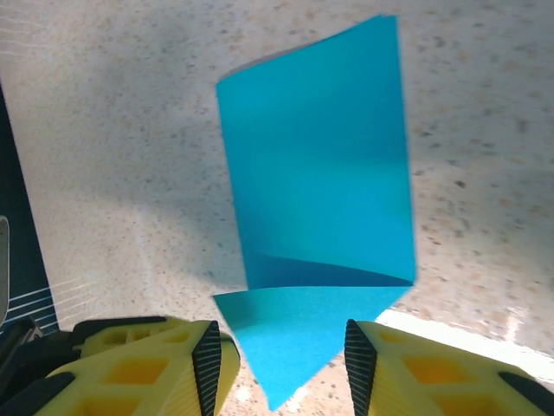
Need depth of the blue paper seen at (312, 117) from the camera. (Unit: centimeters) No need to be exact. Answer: 14 cm, roughly.
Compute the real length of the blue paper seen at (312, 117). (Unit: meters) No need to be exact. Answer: My estimate is 0.15 m.
